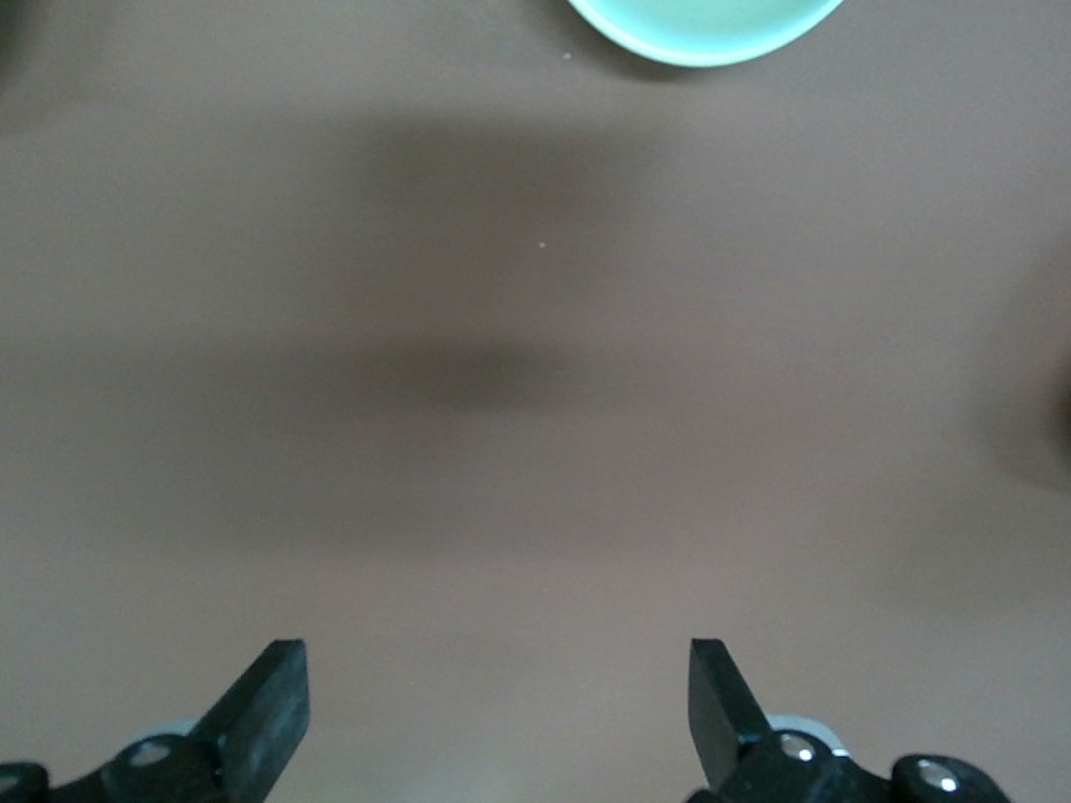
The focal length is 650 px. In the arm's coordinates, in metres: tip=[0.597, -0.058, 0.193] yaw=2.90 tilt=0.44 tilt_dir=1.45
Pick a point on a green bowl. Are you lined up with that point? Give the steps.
Green bowl: at (675, 32)
Going straight down, the gripper lands at: (498, 341)
Error right in the picture ~ 0.072 m
Error up in the picture ~ 0.137 m
Picture right, in the arm's axes = (cos(yaw), sin(yaw)) = (cos(2.90), sin(2.90)) = (-0.971, 0.239)
Picture up, in the arm's axes = (-sin(yaw), cos(yaw)) = (-0.239, -0.971)
Move = error right * picture right + error up * picture up = 0.072 * (-0.971, 0.239) + 0.137 * (-0.239, -0.971) = (-0.103, -0.116) m
Goal = tip + move = (0.597, -0.058) + (-0.103, -0.116) = (0.494, -0.174) m
Length of the move = sqrt((-0.103)**2 + (-0.116)**2) = 0.155 m
Lined up (within 0.02 m)? 0.155 >= 0.02, so no
